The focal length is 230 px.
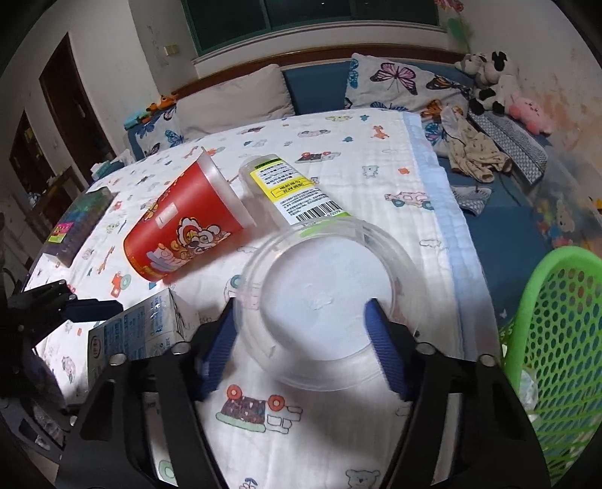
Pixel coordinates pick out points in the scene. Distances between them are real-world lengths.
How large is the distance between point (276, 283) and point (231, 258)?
3.85 inches

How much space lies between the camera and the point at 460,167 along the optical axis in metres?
0.665

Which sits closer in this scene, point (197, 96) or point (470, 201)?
point (470, 201)

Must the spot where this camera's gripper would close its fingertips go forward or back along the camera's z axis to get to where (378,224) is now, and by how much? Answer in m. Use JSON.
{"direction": "forward", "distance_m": 0.064}

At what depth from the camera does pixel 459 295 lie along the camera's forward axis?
0.441 ft

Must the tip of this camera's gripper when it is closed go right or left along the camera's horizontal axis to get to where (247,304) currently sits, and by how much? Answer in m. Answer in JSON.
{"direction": "left", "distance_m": 0.031}

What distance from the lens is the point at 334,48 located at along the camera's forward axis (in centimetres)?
98.5

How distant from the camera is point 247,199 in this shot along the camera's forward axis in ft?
0.839

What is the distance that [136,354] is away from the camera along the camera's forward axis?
0.108m

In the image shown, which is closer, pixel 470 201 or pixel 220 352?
pixel 220 352

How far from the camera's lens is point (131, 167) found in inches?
20.31

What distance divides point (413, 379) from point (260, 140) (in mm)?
398

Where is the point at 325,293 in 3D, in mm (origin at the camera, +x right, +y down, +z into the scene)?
(11, 26, 115)

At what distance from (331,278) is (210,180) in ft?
0.362

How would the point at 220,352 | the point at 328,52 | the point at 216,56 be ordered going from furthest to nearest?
the point at 216,56 > the point at 328,52 > the point at 220,352

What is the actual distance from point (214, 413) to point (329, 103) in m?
1.180

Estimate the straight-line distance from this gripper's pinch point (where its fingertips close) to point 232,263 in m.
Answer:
0.096

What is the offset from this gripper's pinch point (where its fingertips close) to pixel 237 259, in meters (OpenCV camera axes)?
(-0.059, -0.021, 0.071)

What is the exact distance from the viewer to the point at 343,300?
11.3 centimetres

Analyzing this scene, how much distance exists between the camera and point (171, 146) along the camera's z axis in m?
1.100

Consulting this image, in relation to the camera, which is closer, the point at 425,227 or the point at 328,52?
the point at 425,227

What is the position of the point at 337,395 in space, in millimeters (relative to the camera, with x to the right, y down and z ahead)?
(20, 90, 115)

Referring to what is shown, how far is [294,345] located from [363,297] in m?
0.042

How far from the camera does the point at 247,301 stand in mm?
120

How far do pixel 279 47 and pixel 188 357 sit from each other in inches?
76.82

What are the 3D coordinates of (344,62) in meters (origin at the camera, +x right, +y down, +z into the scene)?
(0.200, -0.870, 0.858)

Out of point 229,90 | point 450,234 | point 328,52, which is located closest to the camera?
point 450,234
